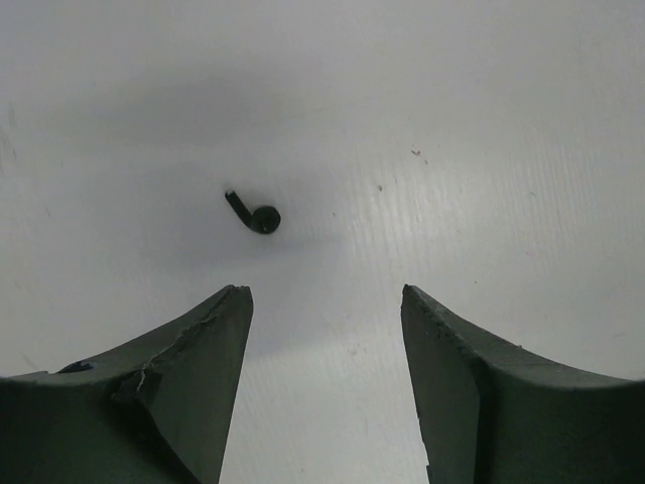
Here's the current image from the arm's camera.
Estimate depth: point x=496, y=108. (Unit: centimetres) 21.8 cm
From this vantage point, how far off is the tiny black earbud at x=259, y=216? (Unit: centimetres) 21.0 cm
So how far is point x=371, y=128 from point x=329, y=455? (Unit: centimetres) 19.8 cm
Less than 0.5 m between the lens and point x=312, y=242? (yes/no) Yes
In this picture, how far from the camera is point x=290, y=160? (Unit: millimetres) 214 mm
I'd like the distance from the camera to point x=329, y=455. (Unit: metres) 0.245 m
